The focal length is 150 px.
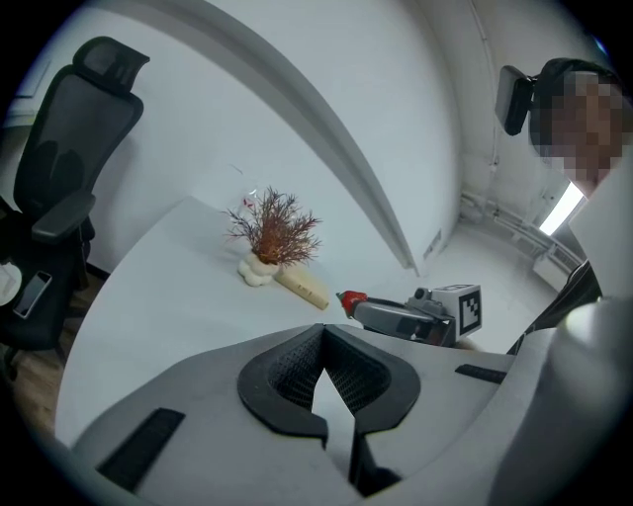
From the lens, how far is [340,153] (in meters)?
0.841

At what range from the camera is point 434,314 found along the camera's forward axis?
156 mm

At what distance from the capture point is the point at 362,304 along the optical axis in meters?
0.170

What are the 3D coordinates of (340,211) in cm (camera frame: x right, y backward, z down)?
(16.2, -108.2, -30.1)

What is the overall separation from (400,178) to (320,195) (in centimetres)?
64.1

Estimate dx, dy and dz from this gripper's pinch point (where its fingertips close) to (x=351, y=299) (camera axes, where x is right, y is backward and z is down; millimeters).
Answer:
(33, -70, 6)

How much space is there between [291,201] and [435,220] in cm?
217.1

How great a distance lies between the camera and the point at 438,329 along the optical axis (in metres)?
0.146

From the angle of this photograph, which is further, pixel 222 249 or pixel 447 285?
pixel 447 285

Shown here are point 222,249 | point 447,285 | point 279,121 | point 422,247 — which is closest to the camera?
point 222,249

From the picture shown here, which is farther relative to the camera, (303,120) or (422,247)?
(422,247)

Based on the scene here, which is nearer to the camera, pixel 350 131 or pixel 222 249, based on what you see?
pixel 222 249

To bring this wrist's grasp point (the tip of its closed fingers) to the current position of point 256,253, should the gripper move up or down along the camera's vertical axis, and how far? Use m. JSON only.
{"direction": "up", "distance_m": 0.050}

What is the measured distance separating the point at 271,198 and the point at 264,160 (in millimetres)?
514

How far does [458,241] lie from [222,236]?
3.697 meters

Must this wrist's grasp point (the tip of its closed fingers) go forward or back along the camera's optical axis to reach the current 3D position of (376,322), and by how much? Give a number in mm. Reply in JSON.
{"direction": "forward", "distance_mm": 53}

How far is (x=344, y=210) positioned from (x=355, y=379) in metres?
1.108

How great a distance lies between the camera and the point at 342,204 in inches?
41.51

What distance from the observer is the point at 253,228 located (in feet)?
1.159

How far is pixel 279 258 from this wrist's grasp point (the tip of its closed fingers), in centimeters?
29.6

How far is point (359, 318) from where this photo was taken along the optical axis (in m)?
0.168

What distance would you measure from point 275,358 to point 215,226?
61.7cm

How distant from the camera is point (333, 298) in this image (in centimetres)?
73.1

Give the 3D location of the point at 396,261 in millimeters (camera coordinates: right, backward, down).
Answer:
(1106, -2005, 130)

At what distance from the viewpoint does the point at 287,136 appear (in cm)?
65.4

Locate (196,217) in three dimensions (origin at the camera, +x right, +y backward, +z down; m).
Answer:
(-0.461, -0.463, -0.130)

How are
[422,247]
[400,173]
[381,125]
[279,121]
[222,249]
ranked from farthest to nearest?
[422,247]
[400,173]
[381,125]
[279,121]
[222,249]
